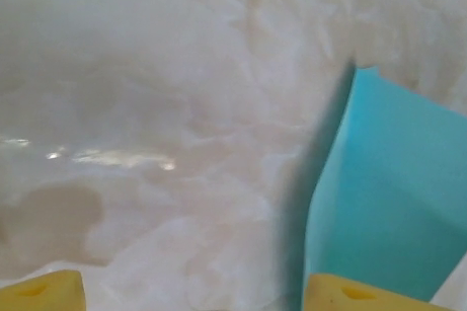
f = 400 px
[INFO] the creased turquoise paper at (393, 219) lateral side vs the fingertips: right
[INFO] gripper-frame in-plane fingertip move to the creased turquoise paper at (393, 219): right: 9.1 centimetres, then down: 3.8 centimetres
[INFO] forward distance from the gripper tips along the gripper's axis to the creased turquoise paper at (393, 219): 8.0 centimetres
